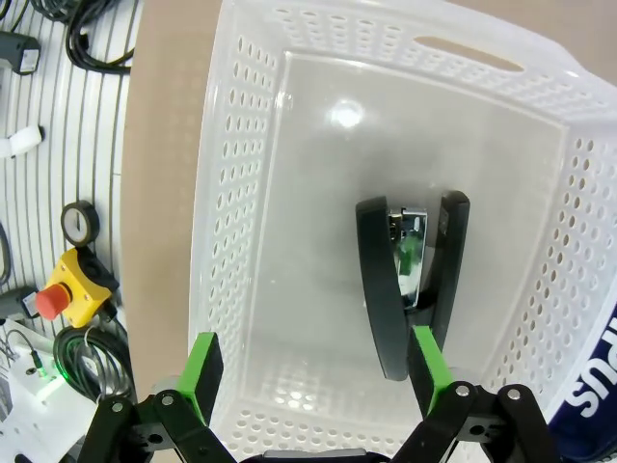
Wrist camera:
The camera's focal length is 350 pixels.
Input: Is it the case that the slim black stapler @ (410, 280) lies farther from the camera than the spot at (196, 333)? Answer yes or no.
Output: yes
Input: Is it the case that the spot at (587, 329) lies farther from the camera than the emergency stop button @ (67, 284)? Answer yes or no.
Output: no
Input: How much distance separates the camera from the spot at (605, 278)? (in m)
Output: 0.138 metres
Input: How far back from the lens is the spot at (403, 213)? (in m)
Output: 0.187 metres
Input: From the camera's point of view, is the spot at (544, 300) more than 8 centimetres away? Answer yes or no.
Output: yes
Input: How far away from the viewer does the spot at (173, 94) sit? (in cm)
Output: 20.6 centimetres
